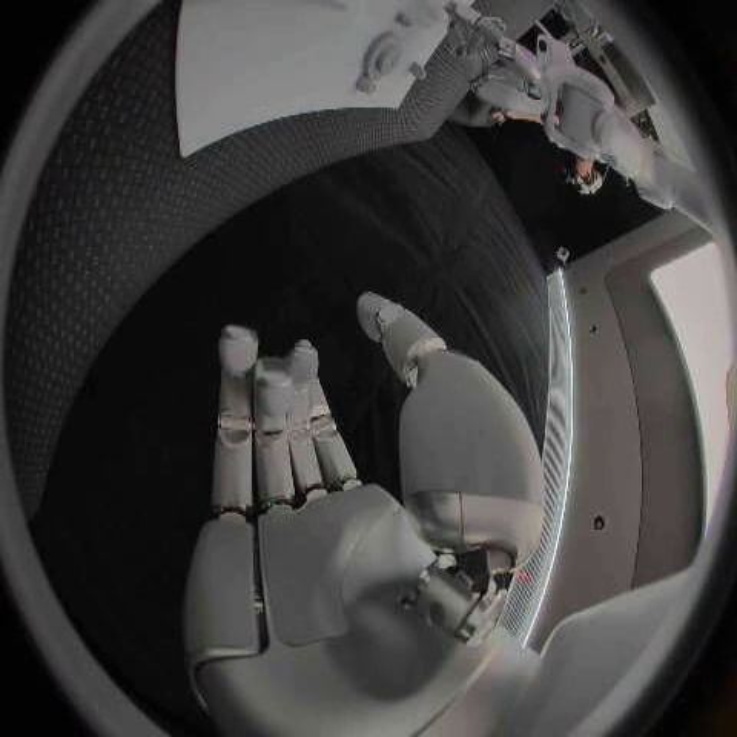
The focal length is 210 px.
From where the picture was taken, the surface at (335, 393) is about 22.0 inches away.
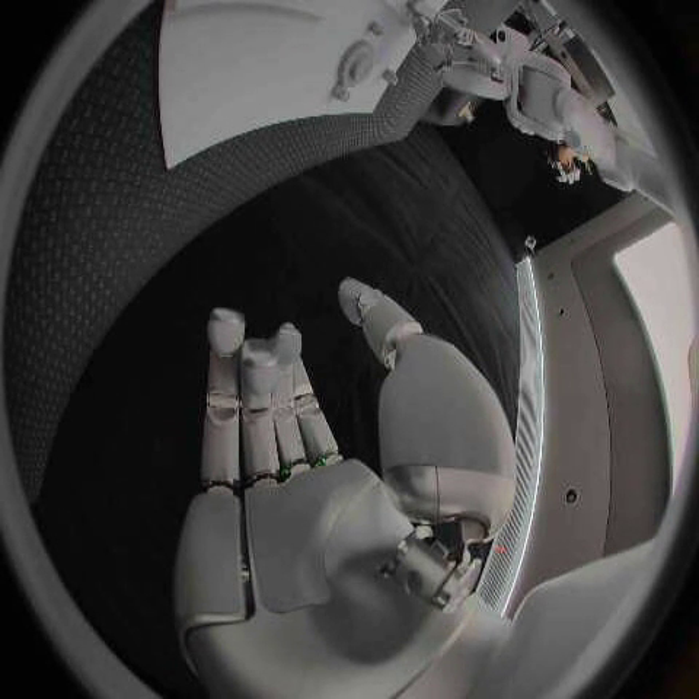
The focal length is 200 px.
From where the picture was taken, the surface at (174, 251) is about 7.0 inches away.
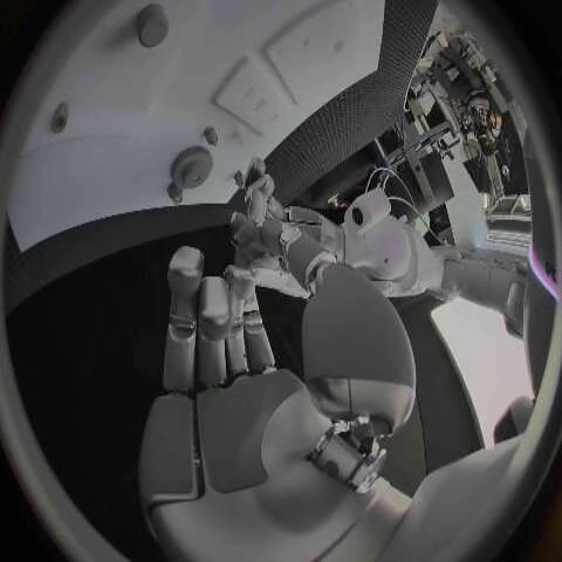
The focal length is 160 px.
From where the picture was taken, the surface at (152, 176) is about 5.8 inches away.
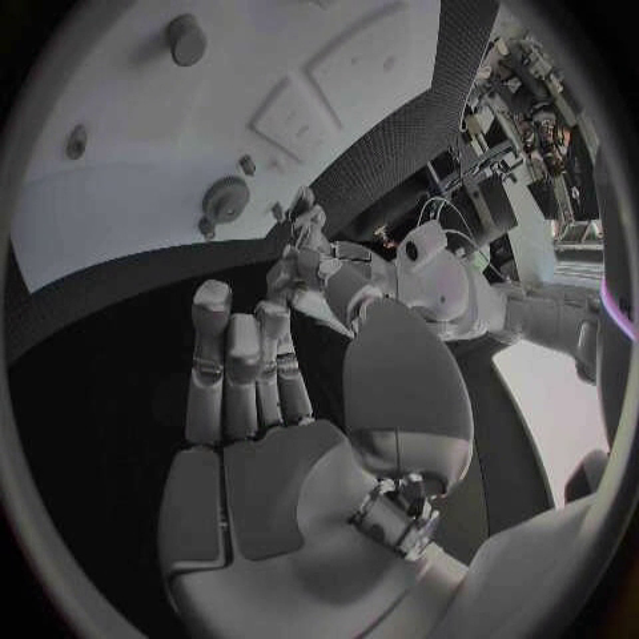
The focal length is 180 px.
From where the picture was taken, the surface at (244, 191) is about 7.3 inches away.
